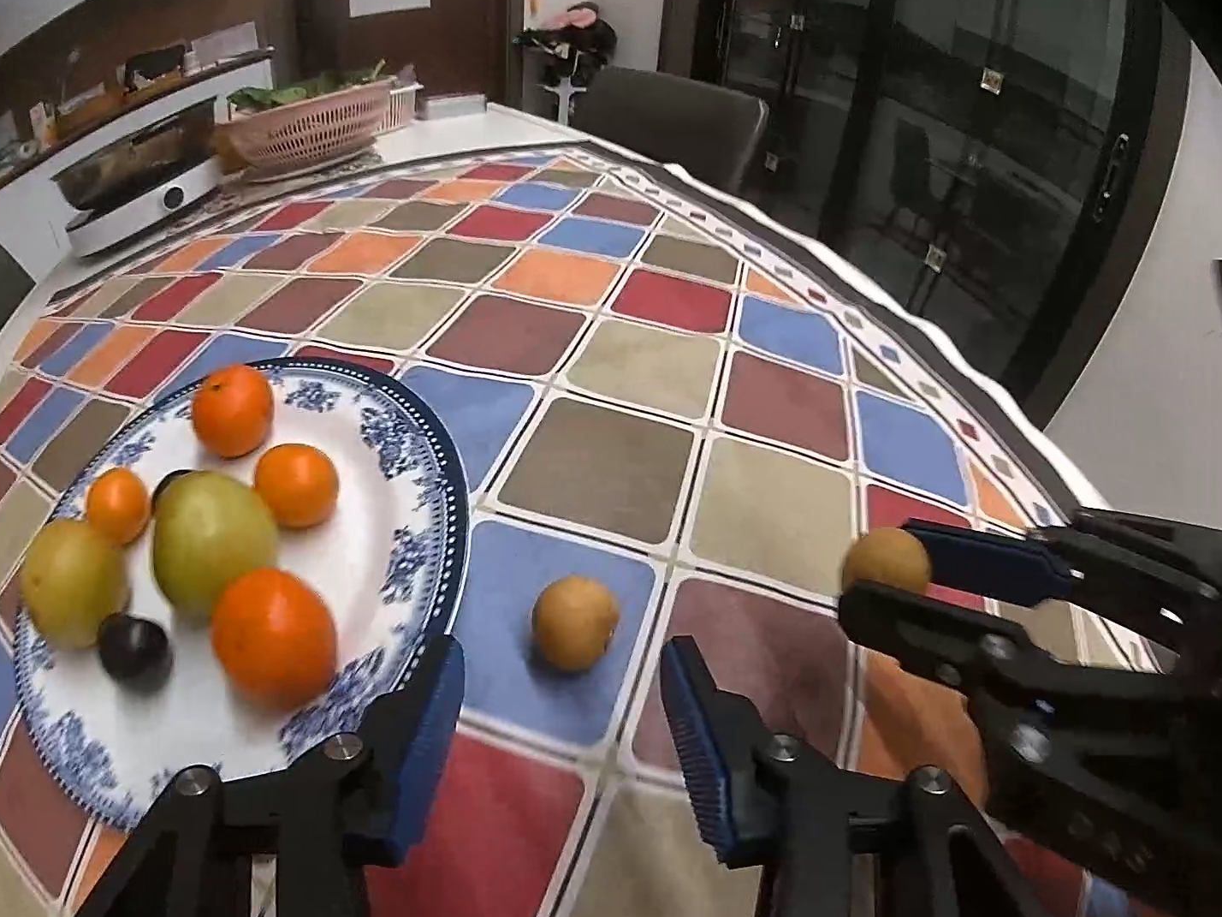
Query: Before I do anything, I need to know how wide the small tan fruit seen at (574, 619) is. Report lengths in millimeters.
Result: 24
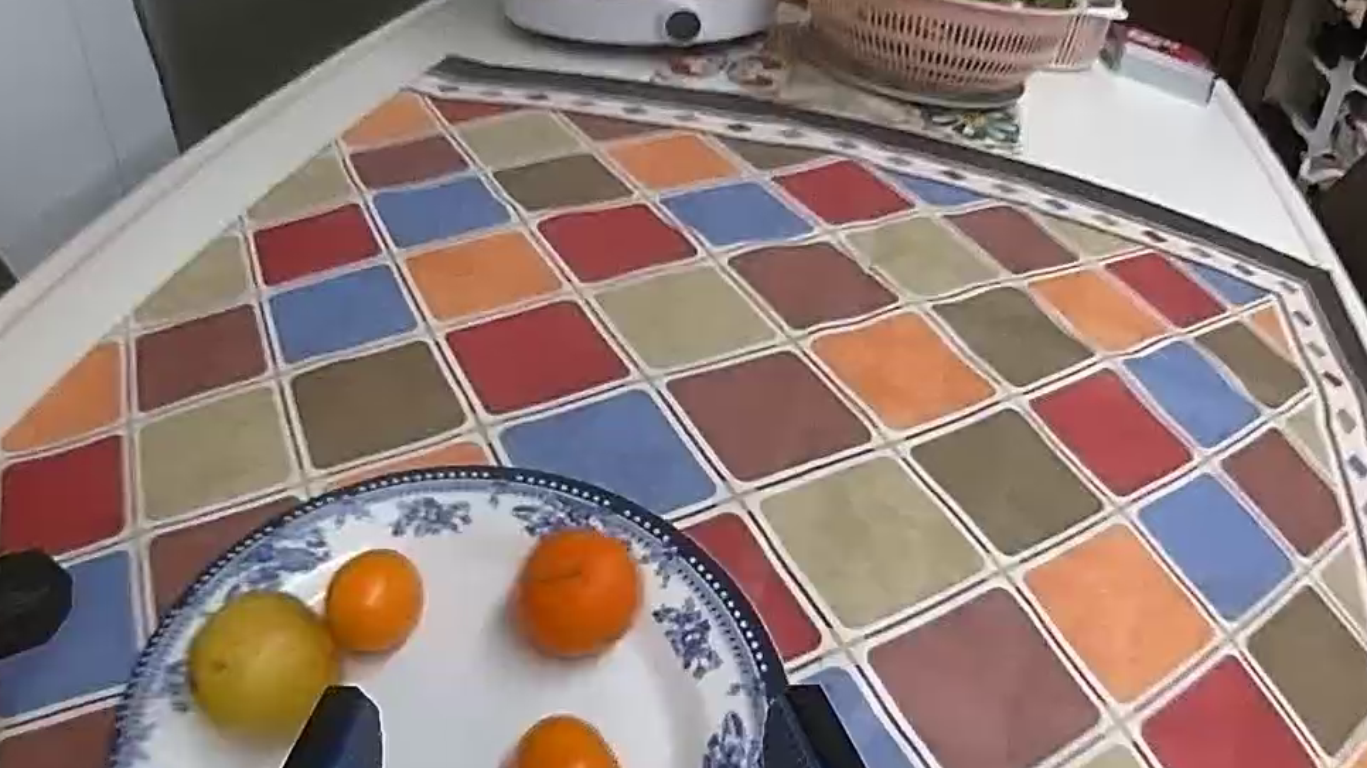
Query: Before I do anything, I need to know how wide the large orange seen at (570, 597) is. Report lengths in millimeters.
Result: 39
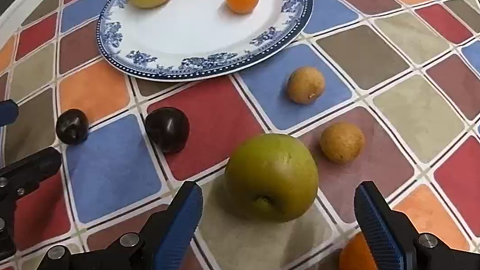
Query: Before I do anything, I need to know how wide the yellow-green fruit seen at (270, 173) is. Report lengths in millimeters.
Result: 47
